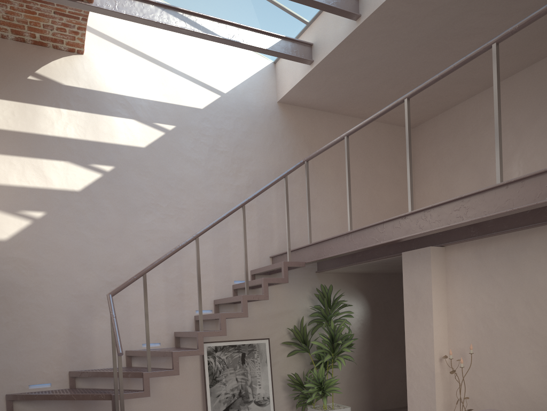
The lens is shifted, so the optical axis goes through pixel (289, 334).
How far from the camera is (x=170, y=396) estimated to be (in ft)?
18.8

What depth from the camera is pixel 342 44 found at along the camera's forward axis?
509 cm

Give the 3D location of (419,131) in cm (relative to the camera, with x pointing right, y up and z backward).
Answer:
(196, 309, -736)

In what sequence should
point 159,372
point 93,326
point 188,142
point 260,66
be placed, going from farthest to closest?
point 260,66 > point 188,142 > point 93,326 > point 159,372

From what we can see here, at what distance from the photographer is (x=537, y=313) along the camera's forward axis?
383 centimetres

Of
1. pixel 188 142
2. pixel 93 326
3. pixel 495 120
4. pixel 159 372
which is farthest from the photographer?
pixel 188 142

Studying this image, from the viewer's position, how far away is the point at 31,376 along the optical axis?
504 cm

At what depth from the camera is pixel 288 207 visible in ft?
17.8

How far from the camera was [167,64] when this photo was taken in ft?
18.7

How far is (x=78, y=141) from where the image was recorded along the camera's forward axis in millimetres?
5241

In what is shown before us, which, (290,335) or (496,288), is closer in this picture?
(496,288)

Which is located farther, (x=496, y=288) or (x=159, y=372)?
(x=159, y=372)

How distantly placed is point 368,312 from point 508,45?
357cm

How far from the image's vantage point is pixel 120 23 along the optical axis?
17.9 ft

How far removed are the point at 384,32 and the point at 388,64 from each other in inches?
25.5

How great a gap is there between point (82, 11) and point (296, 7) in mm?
2231

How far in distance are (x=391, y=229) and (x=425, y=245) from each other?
0.76 m

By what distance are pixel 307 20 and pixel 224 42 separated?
110 cm

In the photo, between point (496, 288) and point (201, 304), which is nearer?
point (496, 288)

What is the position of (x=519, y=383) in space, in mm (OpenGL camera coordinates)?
(1897, -398, -4000)

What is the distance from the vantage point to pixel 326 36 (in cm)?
528

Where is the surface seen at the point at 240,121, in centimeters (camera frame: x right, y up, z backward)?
(-63, 270, -612)

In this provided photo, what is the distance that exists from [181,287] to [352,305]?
2492 millimetres
